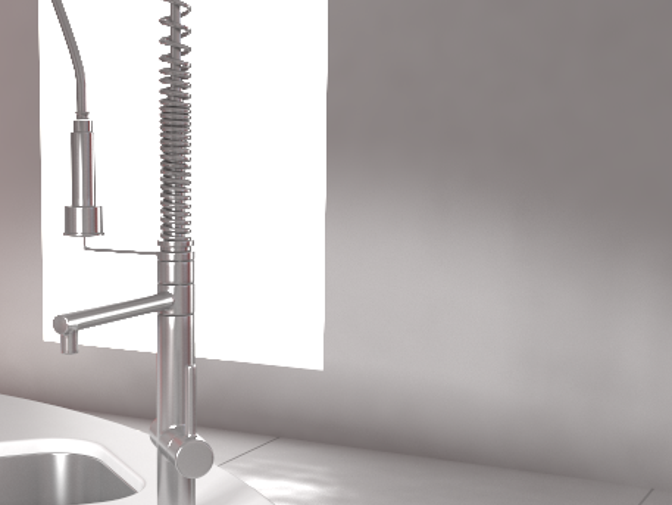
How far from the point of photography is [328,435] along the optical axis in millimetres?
5280

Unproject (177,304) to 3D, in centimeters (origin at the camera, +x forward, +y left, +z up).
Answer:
(134, 16, -5)

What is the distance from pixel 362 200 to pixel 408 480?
1.10 metres

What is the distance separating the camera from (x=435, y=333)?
16.6ft

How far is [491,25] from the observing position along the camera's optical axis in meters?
4.85

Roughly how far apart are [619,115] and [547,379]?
990 millimetres

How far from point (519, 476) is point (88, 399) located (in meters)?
2.00

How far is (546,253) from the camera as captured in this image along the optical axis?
4.85m

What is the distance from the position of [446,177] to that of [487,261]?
352 mm

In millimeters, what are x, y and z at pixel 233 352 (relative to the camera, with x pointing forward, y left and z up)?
(5626, 447, -434)

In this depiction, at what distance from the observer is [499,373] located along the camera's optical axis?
16.3 feet

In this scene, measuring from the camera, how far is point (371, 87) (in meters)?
5.07

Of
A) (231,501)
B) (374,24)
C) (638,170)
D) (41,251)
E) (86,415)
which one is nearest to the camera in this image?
(231,501)

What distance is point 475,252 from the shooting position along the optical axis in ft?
16.3

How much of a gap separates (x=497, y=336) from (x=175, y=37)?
3739mm

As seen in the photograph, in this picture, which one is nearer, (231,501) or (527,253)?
(231,501)

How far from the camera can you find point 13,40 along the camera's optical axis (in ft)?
18.9

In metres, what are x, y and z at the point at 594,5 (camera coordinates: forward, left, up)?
(4.69, -0.90, 0.87)

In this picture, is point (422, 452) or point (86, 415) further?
point (422, 452)

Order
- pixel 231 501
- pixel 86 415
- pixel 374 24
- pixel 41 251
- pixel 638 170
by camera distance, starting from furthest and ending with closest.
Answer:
pixel 41 251
pixel 374 24
pixel 638 170
pixel 86 415
pixel 231 501

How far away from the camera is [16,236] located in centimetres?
585

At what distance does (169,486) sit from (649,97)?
142 inches

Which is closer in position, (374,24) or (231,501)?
(231,501)
